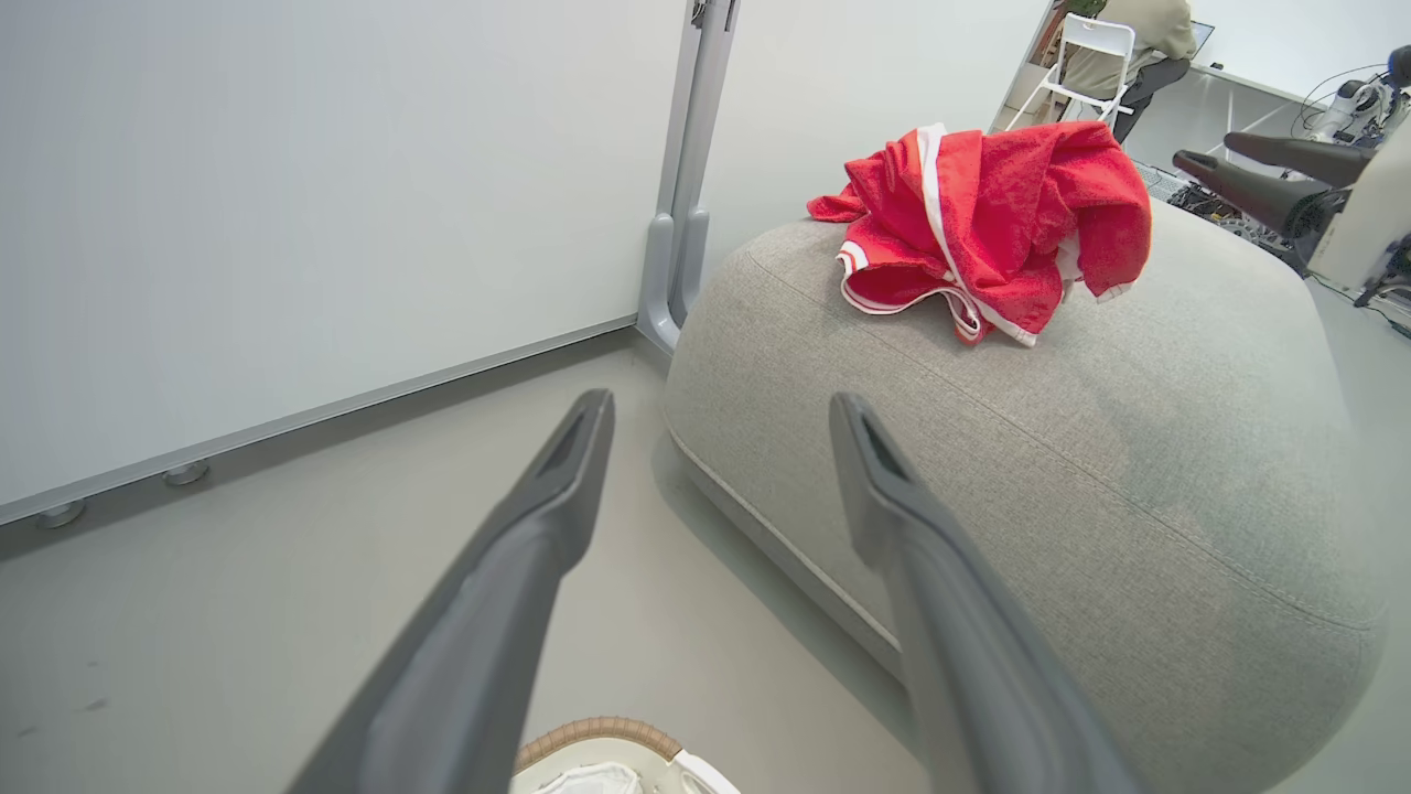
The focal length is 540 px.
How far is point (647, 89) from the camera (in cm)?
61.5
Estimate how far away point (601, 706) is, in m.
0.461
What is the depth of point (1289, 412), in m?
0.392
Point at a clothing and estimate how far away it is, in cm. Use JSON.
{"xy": [1085, 75], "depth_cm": 266.6}
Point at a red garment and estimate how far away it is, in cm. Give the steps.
Position in the image: (972, 207)
Opposite edges: (977, 131), (982, 336)
Size in the image = √((982 − 977)² + (336 − 131)²) = 205 px
Actual size ≈ 14.4 cm
Distance = focal length × actual size ÷ size in the image = 540 × 14.4 ÷ 205 = 37.9 cm
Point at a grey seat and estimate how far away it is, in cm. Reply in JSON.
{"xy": [1129, 450], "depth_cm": 33.8}
